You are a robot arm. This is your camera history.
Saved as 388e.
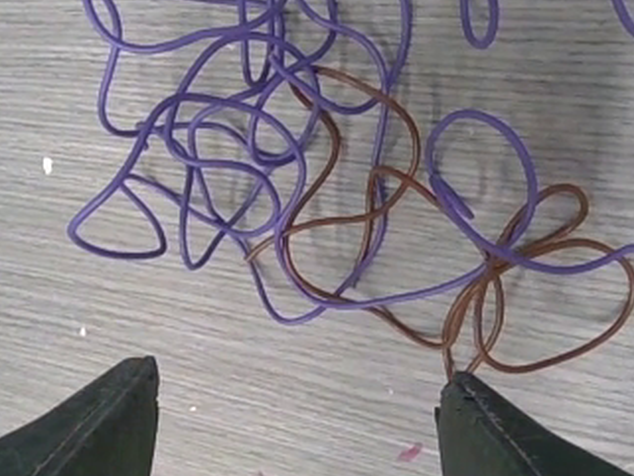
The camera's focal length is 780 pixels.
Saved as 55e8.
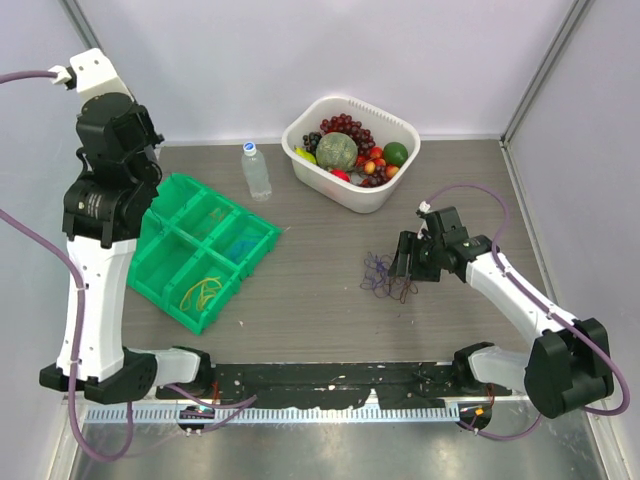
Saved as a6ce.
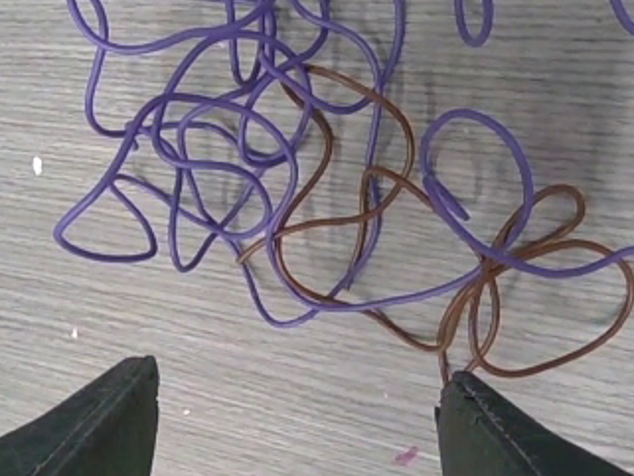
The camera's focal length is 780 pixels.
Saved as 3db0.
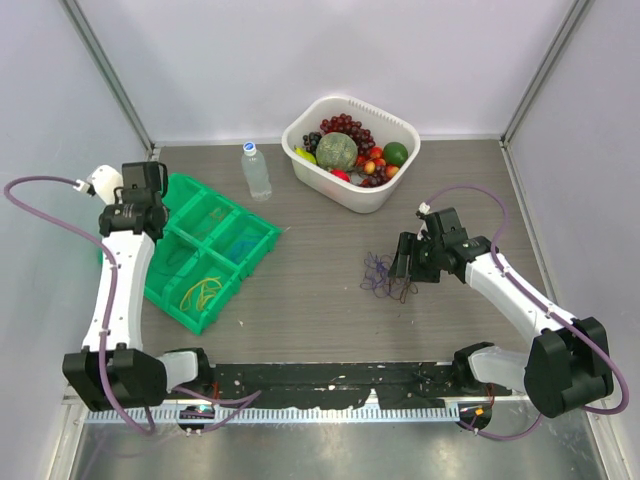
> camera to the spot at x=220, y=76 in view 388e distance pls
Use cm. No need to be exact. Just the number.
22
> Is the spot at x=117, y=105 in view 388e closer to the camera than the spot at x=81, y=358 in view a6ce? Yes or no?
Yes
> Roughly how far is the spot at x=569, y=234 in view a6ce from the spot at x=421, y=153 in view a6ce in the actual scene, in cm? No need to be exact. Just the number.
4
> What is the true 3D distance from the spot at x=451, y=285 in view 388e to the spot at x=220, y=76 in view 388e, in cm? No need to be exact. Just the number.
9
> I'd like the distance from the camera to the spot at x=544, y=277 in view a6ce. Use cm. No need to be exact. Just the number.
20
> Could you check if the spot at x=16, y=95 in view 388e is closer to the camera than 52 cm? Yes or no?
Yes
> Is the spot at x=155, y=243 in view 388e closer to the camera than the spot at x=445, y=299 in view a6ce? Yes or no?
No
